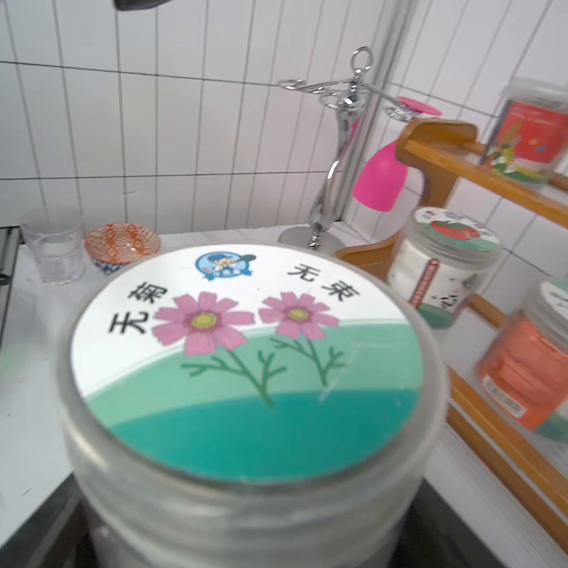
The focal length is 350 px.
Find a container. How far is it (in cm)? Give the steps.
Position in the image: (253, 378)
Edge pixels: (62, 412), (445, 412)
Size in pixels = 445 − 62 = 383 px
Physical size ≈ 6.7 cm
Distance = focal length × physical size / size in pixels = 350 × 6.7 / 383 = 6.1 cm
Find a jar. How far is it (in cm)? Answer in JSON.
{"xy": [446, 255], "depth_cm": 30.0}
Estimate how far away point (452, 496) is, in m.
0.372
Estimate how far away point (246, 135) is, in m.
0.719
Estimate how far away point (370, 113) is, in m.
0.776
